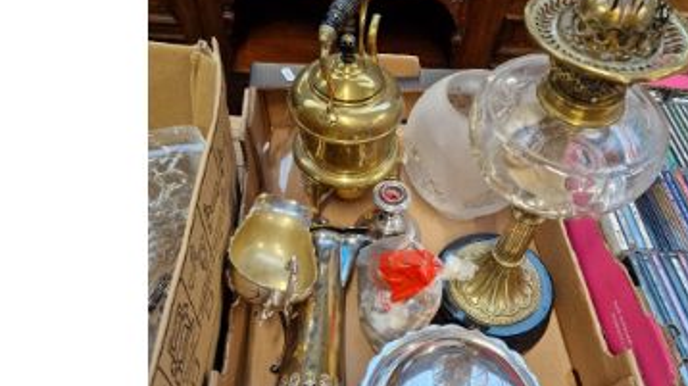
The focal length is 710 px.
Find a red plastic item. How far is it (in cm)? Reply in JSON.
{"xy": [408, 271], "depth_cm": 72.3}
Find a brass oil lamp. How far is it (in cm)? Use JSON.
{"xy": [565, 137], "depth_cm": 61.7}
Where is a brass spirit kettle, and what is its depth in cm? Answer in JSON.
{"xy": [346, 104], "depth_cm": 74.2}
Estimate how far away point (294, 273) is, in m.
0.743
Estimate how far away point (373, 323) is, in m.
0.773
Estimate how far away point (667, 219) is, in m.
0.869
